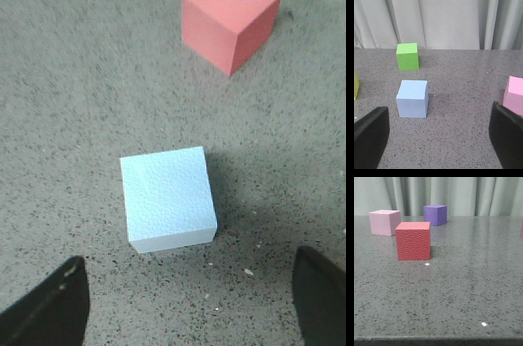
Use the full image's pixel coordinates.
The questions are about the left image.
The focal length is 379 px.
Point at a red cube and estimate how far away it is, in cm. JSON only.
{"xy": [228, 29], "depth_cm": 31.0}
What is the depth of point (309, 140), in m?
0.341
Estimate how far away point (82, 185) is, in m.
0.325
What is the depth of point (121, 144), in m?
0.338
